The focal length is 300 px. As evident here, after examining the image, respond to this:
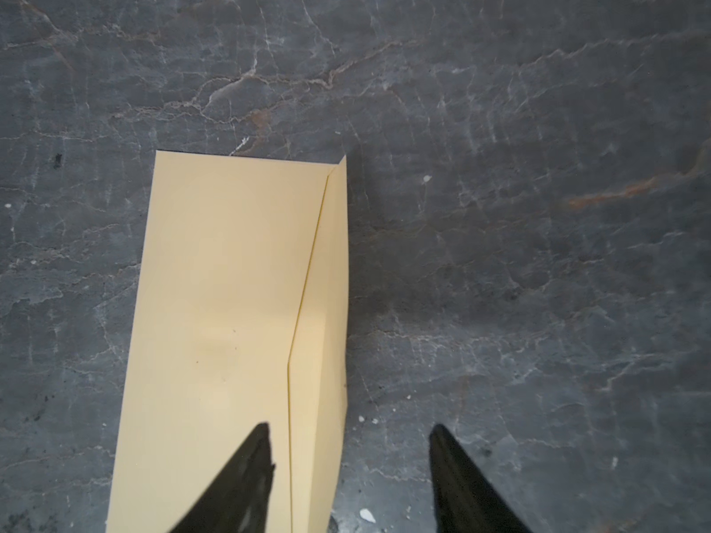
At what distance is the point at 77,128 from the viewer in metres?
0.180

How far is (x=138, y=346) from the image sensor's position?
0.553 ft

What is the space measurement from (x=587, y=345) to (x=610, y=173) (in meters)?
0.093

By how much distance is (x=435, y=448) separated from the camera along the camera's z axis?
8.5cm

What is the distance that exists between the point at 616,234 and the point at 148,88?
0.948ft

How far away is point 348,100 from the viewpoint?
18.0cm

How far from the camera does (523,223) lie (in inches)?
6.81

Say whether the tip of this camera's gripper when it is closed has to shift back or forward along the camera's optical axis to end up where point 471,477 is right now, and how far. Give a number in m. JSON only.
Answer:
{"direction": "back", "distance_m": 0.024}

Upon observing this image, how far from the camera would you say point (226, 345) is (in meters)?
0.168

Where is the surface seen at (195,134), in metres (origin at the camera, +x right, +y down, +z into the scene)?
(-0.097, -0.075, 0.179)

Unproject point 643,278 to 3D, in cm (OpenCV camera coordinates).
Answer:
(16.1, 0.6, 17.0)

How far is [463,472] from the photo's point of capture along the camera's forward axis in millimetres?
71

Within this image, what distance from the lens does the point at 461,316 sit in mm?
169

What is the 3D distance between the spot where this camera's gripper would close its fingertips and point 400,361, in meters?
0.077

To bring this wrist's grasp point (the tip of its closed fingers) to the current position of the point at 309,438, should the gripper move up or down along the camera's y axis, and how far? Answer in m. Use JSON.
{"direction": "down", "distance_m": 0.037}

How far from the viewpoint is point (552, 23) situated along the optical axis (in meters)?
0.183

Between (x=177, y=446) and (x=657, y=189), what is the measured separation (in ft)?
0.996

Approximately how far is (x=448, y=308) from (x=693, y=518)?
160 millimetres

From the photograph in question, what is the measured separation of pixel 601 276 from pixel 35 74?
359 mm

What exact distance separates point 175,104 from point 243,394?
16.7 centimetres

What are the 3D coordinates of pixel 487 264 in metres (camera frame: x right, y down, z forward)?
(0.075, -0.001, 0.171)

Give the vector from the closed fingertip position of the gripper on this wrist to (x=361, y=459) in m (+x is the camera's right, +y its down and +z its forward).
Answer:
(0.006, 0.048, 0.068)
